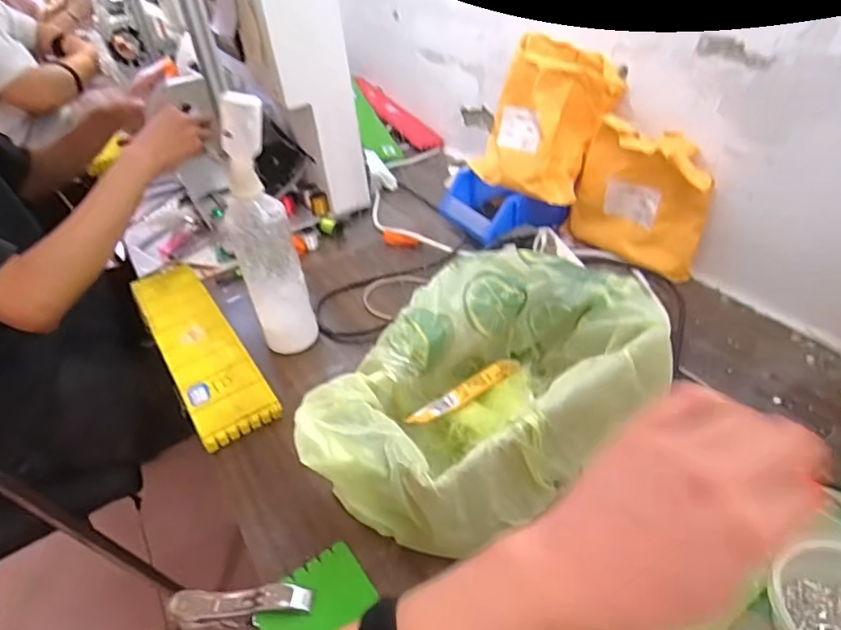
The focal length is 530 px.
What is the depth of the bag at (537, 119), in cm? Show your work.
Edge pixels: (581, 48), (521, 193)
True span ≈ 20.9 cm
Span in the image = √((581 − 521)² + (193 − 48)²) = 157 px
Depth = focal length × true span / span in the image = 530 × 20.9 / 157 = 70.6 cm
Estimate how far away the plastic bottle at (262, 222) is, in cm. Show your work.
Edge pixels: (222, 94), (290, 355)
True span ≈ 28.1 cm
Span in the image = √((290 − 222)² + (355 − 94)²) = 270 px
Depth = focal length × true span / span in the image = 530 × 28.1 / 270 = 55.2 cm
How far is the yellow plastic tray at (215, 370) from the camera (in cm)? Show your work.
Edge pixels: (162, 270), (245, 435)
True span ≈ 22.4 cm
Span in the image = √((245 − 162)² + (435 − 270)²) = 185 px
Depth = focal length × true span / span in the image = 530 × 22.4 / 185 = 64.2 cm
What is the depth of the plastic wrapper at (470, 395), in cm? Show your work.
Edge pixels: (411, 424), (513, 360)
True span ≈ 10.5 cm
Span in the image = √((513 − 411)² + (424 − 360)²) = 120 px
Depth = focal length × true span / span in the image = 530 × 10.5 / 120 = 46.4 cm
